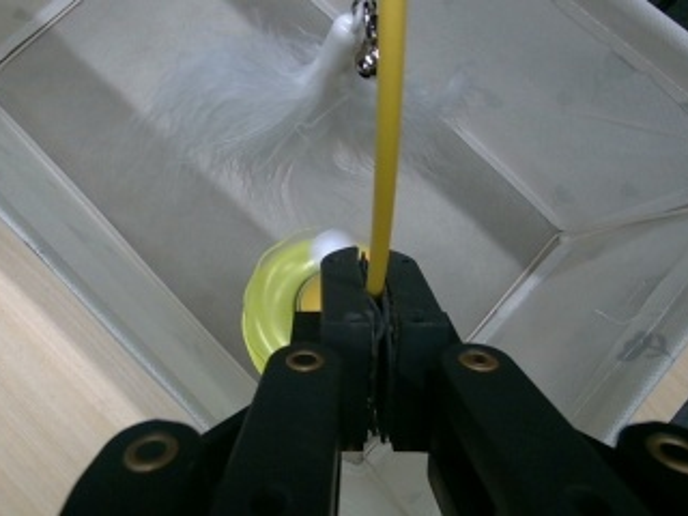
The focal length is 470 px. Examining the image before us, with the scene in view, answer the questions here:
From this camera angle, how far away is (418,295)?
9.0 cm

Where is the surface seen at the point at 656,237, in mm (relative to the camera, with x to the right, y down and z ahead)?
(182, -12, 279)

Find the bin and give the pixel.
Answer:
(84,248)

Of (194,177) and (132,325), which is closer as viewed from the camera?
(132,325)

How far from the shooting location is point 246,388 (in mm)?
354

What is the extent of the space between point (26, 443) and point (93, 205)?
0.631 ft

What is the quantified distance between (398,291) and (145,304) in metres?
0.22

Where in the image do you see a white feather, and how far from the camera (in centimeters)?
[299,97], 40.0 centimeters

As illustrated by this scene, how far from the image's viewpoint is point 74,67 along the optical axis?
0.39 meters

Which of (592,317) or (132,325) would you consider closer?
(132,325)

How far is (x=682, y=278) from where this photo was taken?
22.6cm

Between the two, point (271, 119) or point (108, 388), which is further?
point (271, 119)

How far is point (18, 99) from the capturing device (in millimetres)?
380

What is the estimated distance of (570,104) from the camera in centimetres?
30.3

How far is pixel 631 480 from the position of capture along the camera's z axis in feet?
0.19

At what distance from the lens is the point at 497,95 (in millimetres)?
348

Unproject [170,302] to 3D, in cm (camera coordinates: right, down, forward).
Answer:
(-13.7, 3.5, 36.2)

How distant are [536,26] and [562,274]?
7.04 inches

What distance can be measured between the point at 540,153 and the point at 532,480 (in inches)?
13.70
